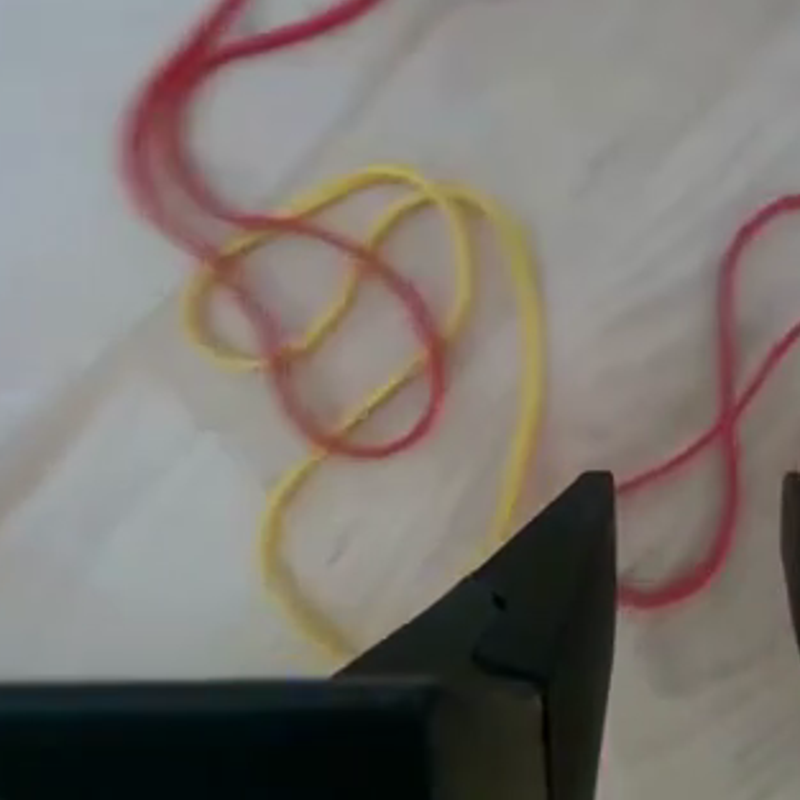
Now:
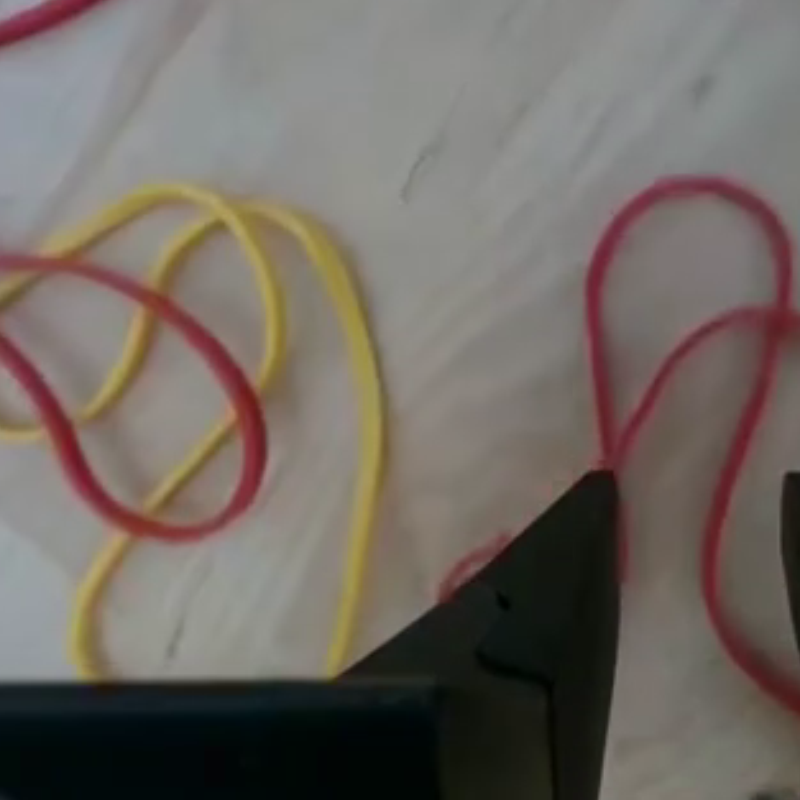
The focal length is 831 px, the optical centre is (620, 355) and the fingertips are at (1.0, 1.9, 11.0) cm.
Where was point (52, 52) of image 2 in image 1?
[304, 58]
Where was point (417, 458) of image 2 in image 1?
[569, 405]
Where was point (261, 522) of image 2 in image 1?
[433, 448]
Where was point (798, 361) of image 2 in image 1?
out of view
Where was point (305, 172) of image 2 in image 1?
[499, 165]
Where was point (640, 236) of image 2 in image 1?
[767, 238]
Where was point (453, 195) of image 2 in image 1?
[617, 193]
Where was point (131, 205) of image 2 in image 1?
[354, 181]
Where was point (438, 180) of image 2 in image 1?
[604, 181]
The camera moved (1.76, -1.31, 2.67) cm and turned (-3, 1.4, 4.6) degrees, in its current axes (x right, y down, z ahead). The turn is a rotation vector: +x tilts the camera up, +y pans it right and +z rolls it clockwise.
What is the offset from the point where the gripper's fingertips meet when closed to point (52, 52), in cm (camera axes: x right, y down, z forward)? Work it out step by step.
Match in image 1: (304, 58)
Lens distortion: small
Without the rotation = (304, 58) rotated by (3, -1.4, -4.6) degrees = (249, 33)
Parallax in x = 249 - 52 = 197 px
Pixels from centre = 249 - 620 = -371 px
Depth = (focal length * move right - pixels from centre * move ahead) / parallax = (831 * 1.76 - (-371) * 2.67) / 197 = (1462.56 - (-990.57)) / 197 = 2453.13 / 197 = 12.5 cm
Right of the camera = (x - centre x) * depth / focal length = (52 - 620) * 12.5 / 831 = -8.5 cm
Down from the camera = (y - centre y) * depth / focal length = (52 - 355) * 12.5 / 831 = -4.6 cm
From the fingertips = (right, down, depth) - fingertips = (-8.5, -4.6, 12.5) - (1.0, 1.9, 11.0) = (-9.5, -6.5, 1.5) cm
If I closed now, would that point be between the fingertips? no
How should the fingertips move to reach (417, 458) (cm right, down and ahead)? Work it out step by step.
Match in image 1: (569, 405)
Lens distortion: small
Without the rotation = (569, 405) rotated by (3, -1.4, -4.6) degrees = (551, 366)
Parallax in x = 551 - 417 = 134 px
Pixels from centre = 551 - 620 = -69 px
Depth = (focal length * move right - pixels from centre * move ahead) / parallax = (831 * 1.76 - (-69) * 2.67) / 134 = (1462.56 - (-184.23)) / 134 = 1646.79 / 134 = 12.3 cm
Right of the camera = (x - centre x) * depth / focal length = (417 - 620) * 12.3 / 831 = -3.0 cm
Down from the camera = (y - centre y) * depth / focal length = (458 - 355) * 12.3 / 831 = 1.5 cm
From the fingertips = (right, down, depth) - fingertips = (-3.0, 1.5, 12.3) - (1.0, 1.9, 11.0) = (-4.0, -0.4, 1.3) cm
If I closed now, would that point be between the fingertips? maybe
